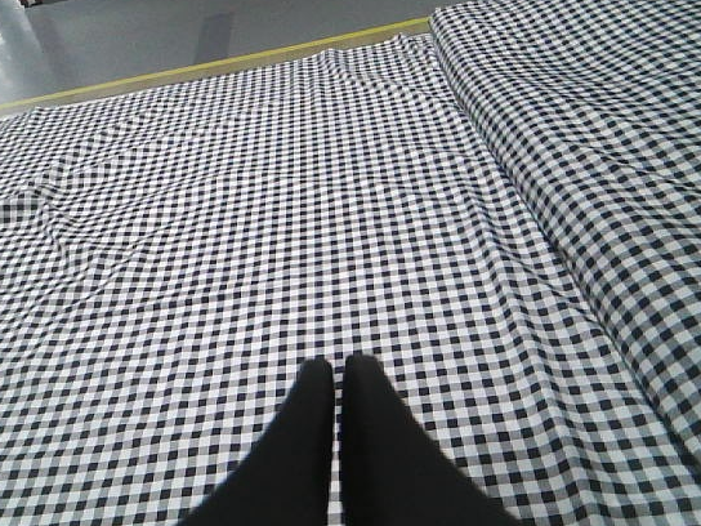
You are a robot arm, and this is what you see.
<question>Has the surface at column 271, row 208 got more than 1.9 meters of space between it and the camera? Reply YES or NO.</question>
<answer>NO</answer>
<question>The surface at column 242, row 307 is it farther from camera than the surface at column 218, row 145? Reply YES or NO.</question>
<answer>NO</answer>
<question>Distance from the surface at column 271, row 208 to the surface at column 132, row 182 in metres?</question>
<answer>0.306 meters</answer>
